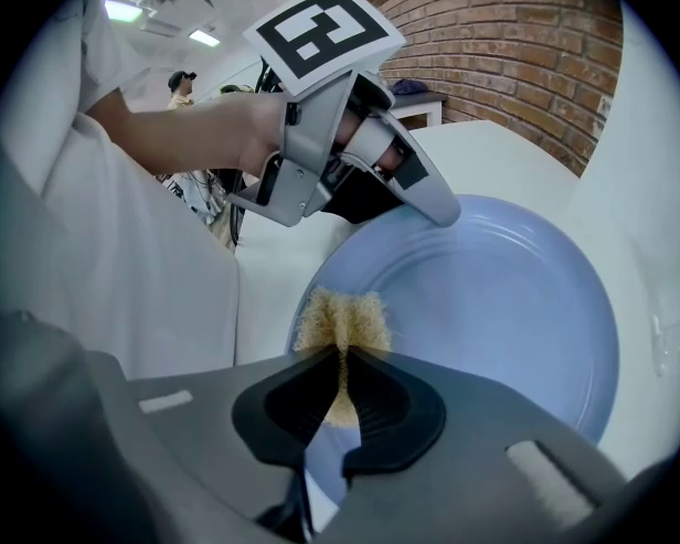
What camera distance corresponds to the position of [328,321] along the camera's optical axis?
0.398 ft

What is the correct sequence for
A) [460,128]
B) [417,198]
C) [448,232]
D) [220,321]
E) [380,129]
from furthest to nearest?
[460,128]
[220,321]
[448,232]
[417,198]
[380,129]

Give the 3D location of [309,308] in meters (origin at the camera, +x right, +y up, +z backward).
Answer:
(-0.024, -0.029, -0.128)

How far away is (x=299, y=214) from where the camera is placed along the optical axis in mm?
119

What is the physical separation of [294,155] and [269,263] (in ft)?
0.492

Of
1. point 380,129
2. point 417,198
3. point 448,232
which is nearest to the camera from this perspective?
point 380,129

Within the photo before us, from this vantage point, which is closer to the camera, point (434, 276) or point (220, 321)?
point (434, 276)

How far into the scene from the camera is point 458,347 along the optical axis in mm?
104

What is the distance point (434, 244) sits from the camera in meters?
0.134

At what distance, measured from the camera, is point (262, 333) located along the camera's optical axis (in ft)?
0.535

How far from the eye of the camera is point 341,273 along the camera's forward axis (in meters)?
0.132

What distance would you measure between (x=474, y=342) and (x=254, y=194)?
0.680 ft

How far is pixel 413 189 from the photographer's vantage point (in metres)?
0.096

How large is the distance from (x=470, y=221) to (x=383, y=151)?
0.101 meters

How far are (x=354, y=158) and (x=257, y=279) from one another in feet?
0.577

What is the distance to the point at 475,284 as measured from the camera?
0.380 feet

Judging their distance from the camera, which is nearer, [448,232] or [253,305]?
[448,232]

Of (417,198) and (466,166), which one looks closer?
(417,198)

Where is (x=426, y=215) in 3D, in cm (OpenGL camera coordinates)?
(6.6, 4.3, -11.4)

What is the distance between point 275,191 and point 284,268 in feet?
0.339

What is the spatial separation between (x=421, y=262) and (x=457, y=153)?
22.5 centimetres

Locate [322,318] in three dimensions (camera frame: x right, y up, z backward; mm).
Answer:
(-13, -35, -123)

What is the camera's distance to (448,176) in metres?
0.181
